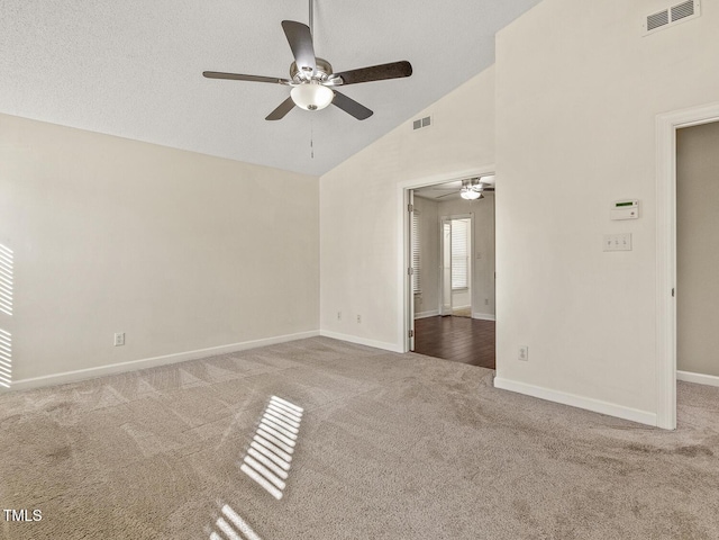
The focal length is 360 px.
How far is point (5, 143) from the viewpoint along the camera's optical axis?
10.8 feet

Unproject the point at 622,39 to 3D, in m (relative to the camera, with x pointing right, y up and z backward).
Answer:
(2.02, 1.76, -2.74)

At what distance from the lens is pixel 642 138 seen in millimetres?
2650

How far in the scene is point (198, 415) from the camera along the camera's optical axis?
111 inches

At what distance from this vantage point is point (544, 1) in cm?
312

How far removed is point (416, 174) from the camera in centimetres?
455

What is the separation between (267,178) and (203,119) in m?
1.43

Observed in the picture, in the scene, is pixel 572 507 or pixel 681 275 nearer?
pixel 572 507

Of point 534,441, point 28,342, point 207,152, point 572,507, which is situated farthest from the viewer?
point 207,152

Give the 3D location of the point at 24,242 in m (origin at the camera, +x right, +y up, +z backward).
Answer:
(-3.16, 0.26, -3.38)

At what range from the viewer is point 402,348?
472 cm

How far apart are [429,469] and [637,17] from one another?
352 cm

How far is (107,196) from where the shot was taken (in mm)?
3844

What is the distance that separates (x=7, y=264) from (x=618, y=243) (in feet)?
17.3

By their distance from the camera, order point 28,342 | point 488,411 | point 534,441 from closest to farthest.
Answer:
point 534,441 → point 488,411 → point 28,342

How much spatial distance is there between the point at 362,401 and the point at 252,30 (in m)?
3.19

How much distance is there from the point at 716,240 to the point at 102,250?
20.6 ft

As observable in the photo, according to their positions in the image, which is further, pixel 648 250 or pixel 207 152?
pixel 207 152

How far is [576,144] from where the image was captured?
2959 millimetres

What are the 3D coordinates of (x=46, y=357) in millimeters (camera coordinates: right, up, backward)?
(-3067, -854, -3510)

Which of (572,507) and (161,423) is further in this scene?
(161,423)

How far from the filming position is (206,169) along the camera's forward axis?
4.57 meters

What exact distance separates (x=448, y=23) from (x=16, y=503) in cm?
443
